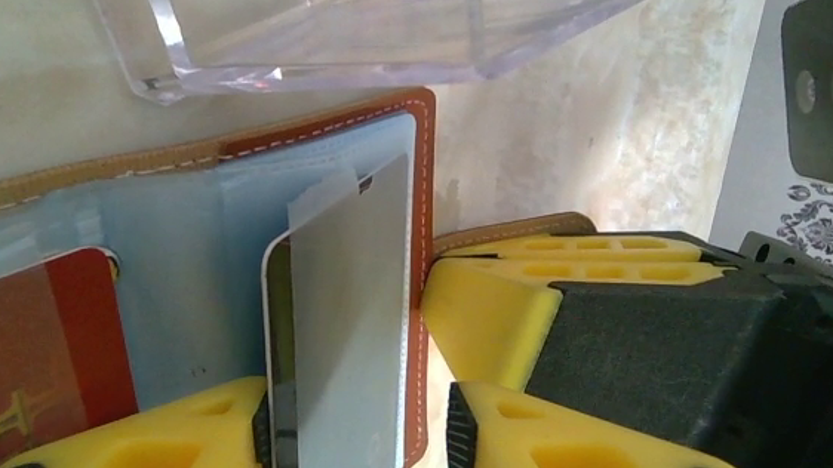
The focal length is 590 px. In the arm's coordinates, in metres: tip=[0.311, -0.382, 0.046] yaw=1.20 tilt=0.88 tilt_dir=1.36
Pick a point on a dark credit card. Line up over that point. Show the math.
Dark credit card: pixel (282, 345)
Where the gripper would land: (312, 376)
Error right in the picture ≈ -0.006 m
Error up in the picture ≈ 0.010 m
Picture right, in the arm's axes = (cos(yaw), sin(yaw)) = (cos(1.20), sin(1.20)) = (0.362, 0.932)
Picture up, in the arm's axes = (-sin(yaw), cos(yaw)) = (-0.932, 0.362)
Move = error right · picture right + error up · picture up = -0.006 · (0.362, 0.932) + 0.010 · (-0.932, 0.362) = (-0.011, -0.002) m
New position = tip + move = (0.311, -0.382) + (-0.011, -0.002) = (0.300, -0.384) m
Distance to move = √((-0.011)² + (-0.002)²) = 0.011 m
Lined up already (within 0.02 m)? 0.011 < 0.02, so yes
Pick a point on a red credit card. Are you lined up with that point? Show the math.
Red credit card: pixel (3, 353)
Where the gripper would land: (312, 376)
Error right in the picture ≈ -0.042 m
Error up in the picture ≈ 0.023 m
Picture right, in the arm's axes = (cos(yaw), sin(yaw)) = (cos(1.20), sin(1.20)) = (0.362, 0.932)
Picture up, in the arm's axes = (-sin(yaw), cos(yaw)) = (-0.932, 0.362)
Move = error right · picture right + error up · picture up = -0.042 · (0.362, 0.932) + 0.023 · (-0.932, 0.362) = (-0.037, -0.031) m
New position = tip + move = (0.311, -0.382) + (-0.037, -0.031) = (0.274, -0.413) m
Distance to move = √((-0.037)² + (-0.031)²) = 0.048 m
Lined up (within 0.02 m)? 0.048 ≥ 0.02, so no
